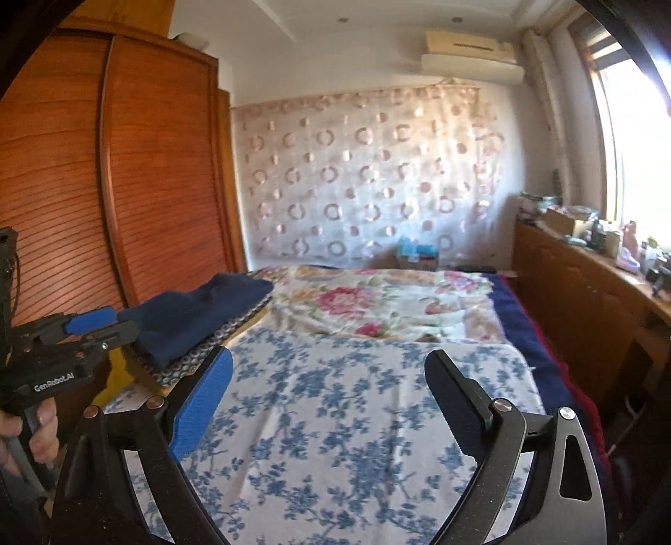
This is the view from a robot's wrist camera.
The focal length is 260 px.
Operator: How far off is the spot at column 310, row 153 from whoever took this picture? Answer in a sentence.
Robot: The spot at column 310, row 153 appears at a camera distance of 1981 millimeters.
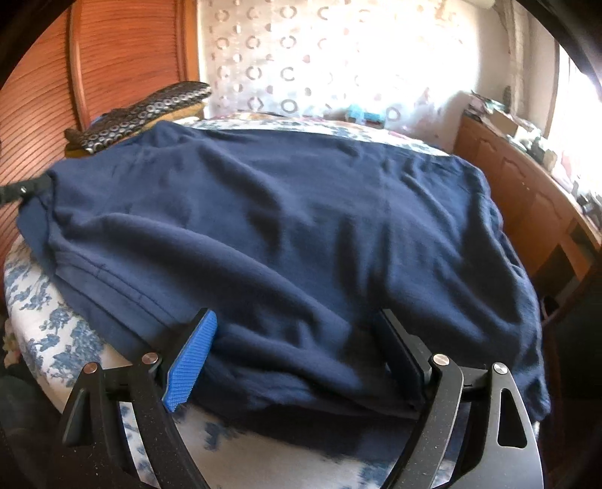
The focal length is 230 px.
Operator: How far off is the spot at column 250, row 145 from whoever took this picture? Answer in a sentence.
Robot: The spot at column 250, row 145 appears at a camera distance of 277 millimeters.
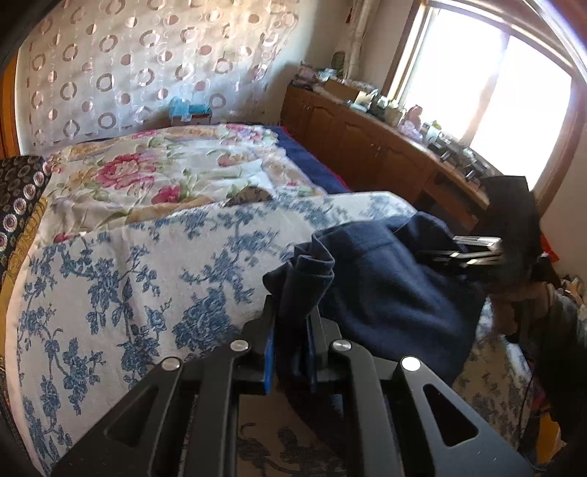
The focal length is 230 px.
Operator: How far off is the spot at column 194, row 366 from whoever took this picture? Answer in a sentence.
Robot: The spot at column 194, row 366 appears at a camera distance of 65 millimeters.
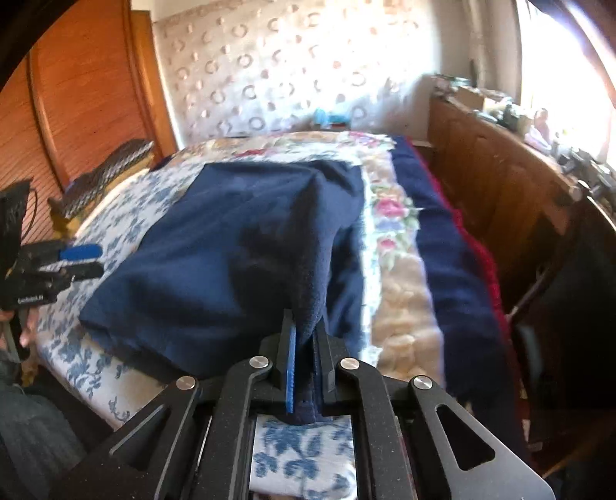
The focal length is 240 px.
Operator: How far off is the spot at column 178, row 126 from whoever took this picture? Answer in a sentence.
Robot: The spot at column 178, row 126 appears at a camera distance of 1963 millimeters.
